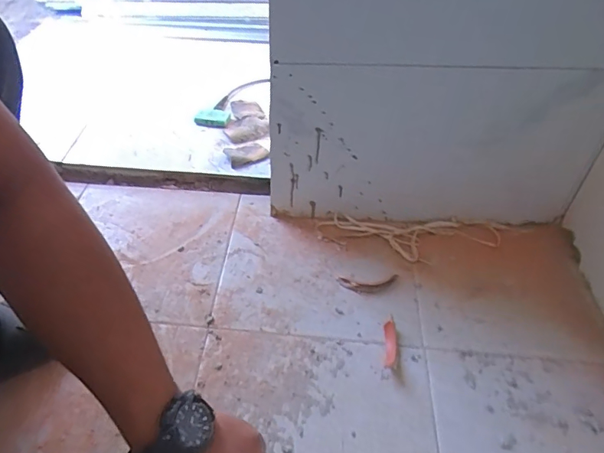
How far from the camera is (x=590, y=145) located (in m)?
0.728

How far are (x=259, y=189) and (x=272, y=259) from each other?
183 millimetres

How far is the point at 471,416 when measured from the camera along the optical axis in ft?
1.956

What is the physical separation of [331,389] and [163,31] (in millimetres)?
1414

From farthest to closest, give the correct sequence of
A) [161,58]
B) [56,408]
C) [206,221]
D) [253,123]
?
[161,58] → [253,123] → [206,221] → [56,408]

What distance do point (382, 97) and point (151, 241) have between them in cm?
44.7

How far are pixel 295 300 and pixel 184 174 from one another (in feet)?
1.226

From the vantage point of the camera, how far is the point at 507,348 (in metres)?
0.670

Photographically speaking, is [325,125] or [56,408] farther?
[325,125]

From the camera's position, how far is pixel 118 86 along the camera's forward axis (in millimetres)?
1753

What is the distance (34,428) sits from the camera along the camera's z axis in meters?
0.550

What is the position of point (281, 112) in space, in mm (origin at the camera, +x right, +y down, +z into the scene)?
(-32, -174, 715)

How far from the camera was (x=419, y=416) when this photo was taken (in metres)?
0.581

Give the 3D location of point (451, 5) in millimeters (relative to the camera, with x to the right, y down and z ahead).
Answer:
(223, -332, 721)

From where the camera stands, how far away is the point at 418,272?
76.9 centimetres

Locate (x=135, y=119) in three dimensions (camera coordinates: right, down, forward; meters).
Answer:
(-0.665, -0.426, 1.814)

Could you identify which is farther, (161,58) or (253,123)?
(161,58)

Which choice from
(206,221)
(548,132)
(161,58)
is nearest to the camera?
(548,132)

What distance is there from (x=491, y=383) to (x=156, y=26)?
1.509 meters

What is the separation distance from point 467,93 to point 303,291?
14.87 inches

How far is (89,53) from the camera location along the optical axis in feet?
5.585

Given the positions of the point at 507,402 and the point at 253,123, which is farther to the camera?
the point at 253,123

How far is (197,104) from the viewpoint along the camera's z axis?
5.636 ft
